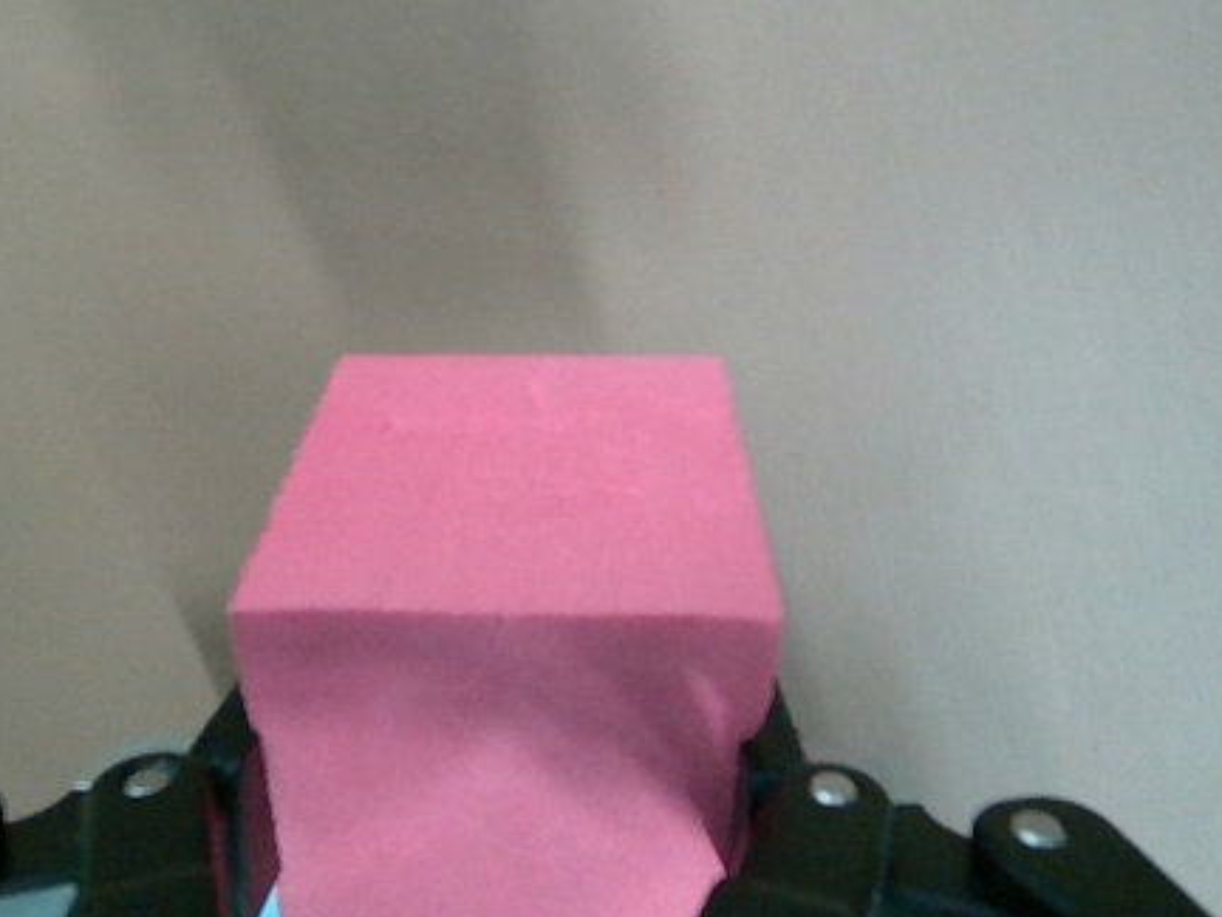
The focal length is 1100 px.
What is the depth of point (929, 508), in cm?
27.9
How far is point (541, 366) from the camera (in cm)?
16.2
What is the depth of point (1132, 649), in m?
0.279
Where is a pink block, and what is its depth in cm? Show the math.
Position in the image: (504, 607)
Edge pixels: (239, 665), (776, 665)
Apparent span = 776 - 239 = 537 px
Physical span ≈ 5.8 cm
Distance from the camera = focal length · physical span / apparent span = 1100 · 5.8 / 537 = 11.9 cm
